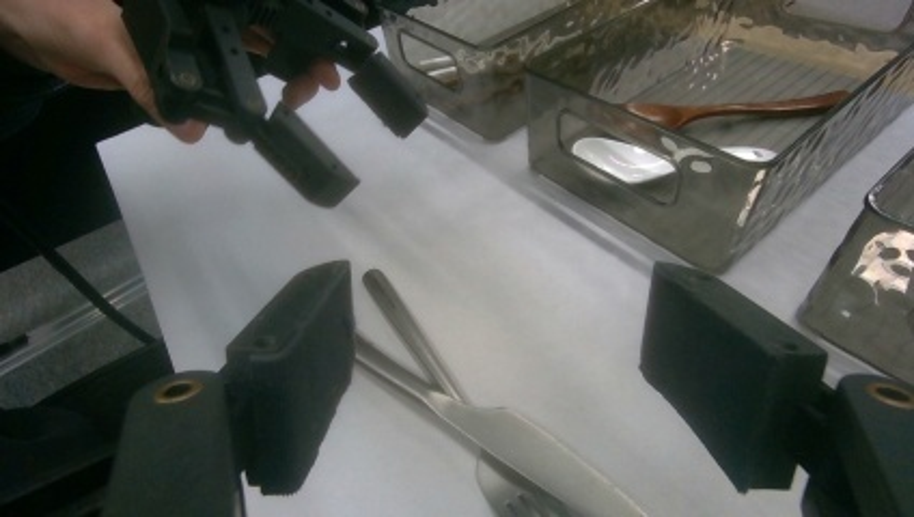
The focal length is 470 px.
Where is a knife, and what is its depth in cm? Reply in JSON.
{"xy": [505, 436], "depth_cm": 20.5}
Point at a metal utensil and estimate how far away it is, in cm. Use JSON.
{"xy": [516, 496], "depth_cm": 19.2}
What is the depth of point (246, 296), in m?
0.29
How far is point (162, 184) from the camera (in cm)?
39.1
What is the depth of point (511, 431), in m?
0.21
